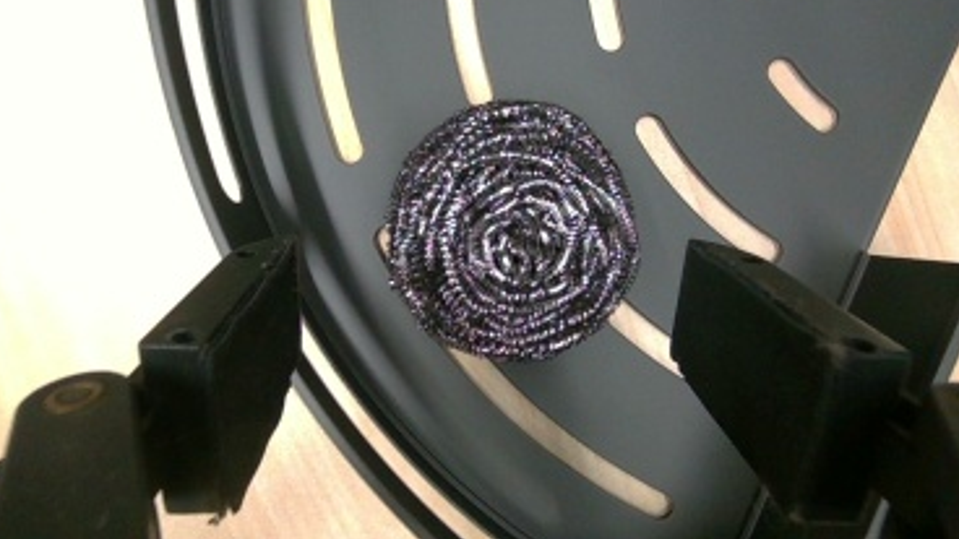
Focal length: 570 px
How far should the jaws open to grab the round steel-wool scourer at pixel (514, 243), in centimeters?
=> 5.6 centimeters or so.
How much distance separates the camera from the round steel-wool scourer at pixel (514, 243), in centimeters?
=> The round steel-wool scourer at pixel (514, 243) sits about 12.6 centimeters away.
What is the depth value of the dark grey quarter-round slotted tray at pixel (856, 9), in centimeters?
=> Around 16.0 centimeters.
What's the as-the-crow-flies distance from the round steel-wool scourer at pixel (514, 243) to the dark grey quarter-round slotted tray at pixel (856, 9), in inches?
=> 5.0 inches
